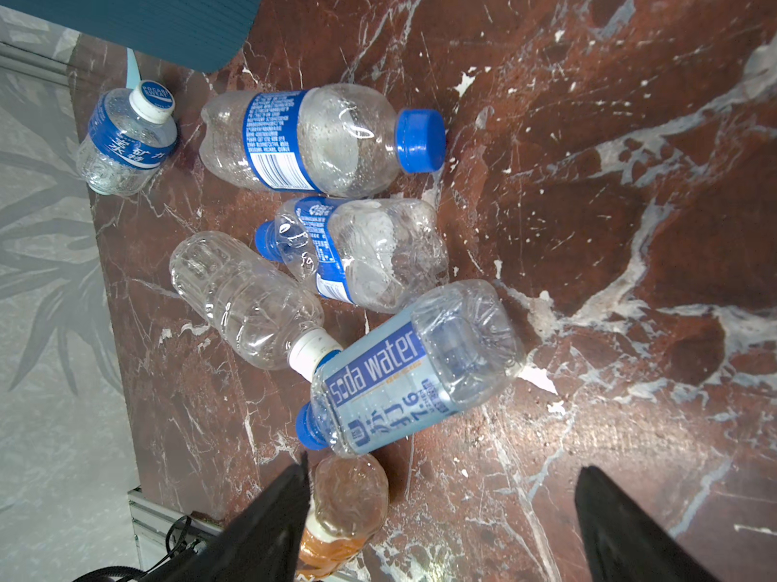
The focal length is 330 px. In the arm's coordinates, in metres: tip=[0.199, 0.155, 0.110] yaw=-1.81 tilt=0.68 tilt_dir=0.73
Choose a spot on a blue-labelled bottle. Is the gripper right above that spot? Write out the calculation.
Blue-labelled bottle: pixel (441, 356)
Going straight down, the gripper lands at: (538, 376)
Gap right in the image ≈ -0.024 m
Gap up in the image ≈ 0.020 m
Image right, in the arm's axes = (cos(yaw), sin(yaw)) = (cos(-1.81), sin(-1.81)) = (-0.237, -0.972)
Image up, in the arm's axes = (-sin(yaw), cos(yaw)) = (0.972, -0.237)
Move = gap right × image right + gap up × image up = -0.024 × (-0.237, -0.972) + 0.020 × (0.972, -0.237) = (0.025, 0.019) m
Goal = tip + move = (0.199, 0.155) + (0.025, 0.019) = (0.224, 0.174) m
Length of the move = √(0.025² + 0.019²) = 0.031 m
Lined up (within 0.02 m)? 0.031 ≥ 0.02, so no
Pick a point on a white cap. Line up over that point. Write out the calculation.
White cap: pixel (315, 344)
Going straight down, the gripper lands at: (538, 376)
Gap right in the image ≈ -0.135 m
Gap up in the image ≈ 0.005 m
Image right, in the arm's axes = (cos(yaw), sin(yaw)) = (cos(-1.81), sin(-1.81)) = (-0.237, -0.972)
Image up, in the arm's axes = (-sin(yaw), cos(yaw)) = (0.972, -0.237)
Move = gap right × image right + gap up × image up = -0.135 × (-0.237, -0.972) + 0.005 × (0.972, -0.237) = (0.037, 0.130) m
Goal = tip + move = (0.199, 0.155) + (0.037, 0.130) = (0.236, 0.285) m
Length of the move = √(0.037² + 0.130²) = 0.135 m
Lined up before the move (within 0.02 m)? 0.135 ≥ 0.02, so no
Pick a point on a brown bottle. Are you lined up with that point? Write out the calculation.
Brown bottle: pixel (348, 514)
Going straight down, the gripper lands at: (538, 376)
Gap right in the image ≈ -0.102 m
Gap up in the image ≈ -0.090 m
Image right, in the arm's axes = (cos(yaw), sin(yaw)) = (cos(-1.81), sin(-1.81)) = (-0.237, -0.972)
Image up, in the arm's axes = (-sin(yaw), cos(yaw)) = (0.972, -0.237)
Move = gap right × image right + gap up × image up = -0.102 × (-0.237, -0.972) + (-0.090) × (0.972, -0.237) = (-0.063, 0.120) m
Goal = tip + move = (0.199, 0.155) + (-0.063, 0.120) = (0.136, 0.275) m
Length of the move = √((-0.063)² + 0.120²) = 0.136 m
Lined up (within 0.02 m)? 0.136 ≥ 0.02, so no
